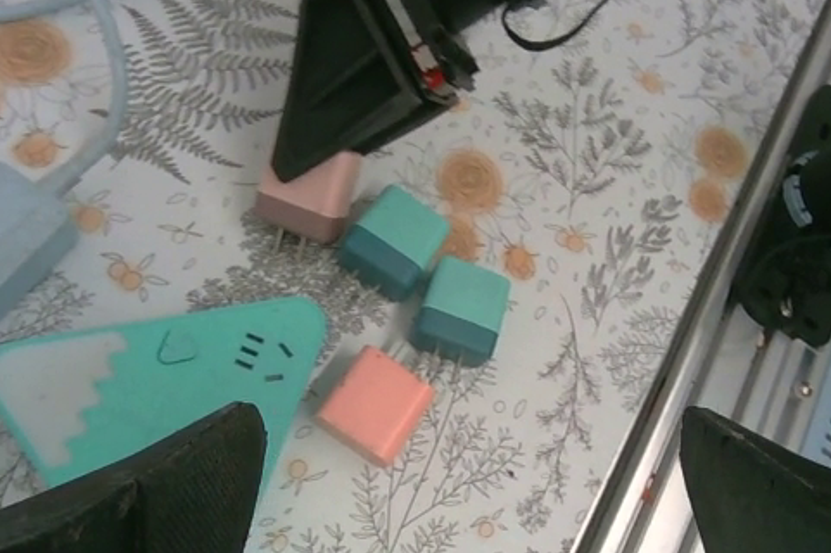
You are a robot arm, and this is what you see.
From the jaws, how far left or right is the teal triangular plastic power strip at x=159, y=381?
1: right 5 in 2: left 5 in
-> 2
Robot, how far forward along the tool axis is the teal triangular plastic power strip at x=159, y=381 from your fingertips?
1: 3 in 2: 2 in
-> 1
